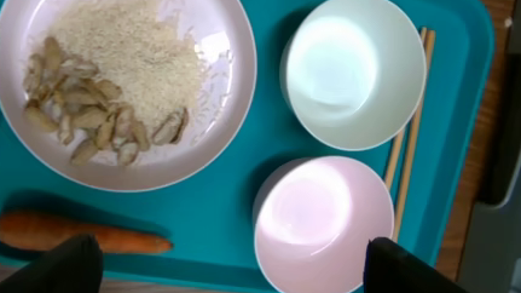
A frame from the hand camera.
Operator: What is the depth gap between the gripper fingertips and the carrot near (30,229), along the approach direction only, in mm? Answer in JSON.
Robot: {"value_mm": 140}
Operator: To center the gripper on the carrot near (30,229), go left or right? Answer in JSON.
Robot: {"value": "left"}
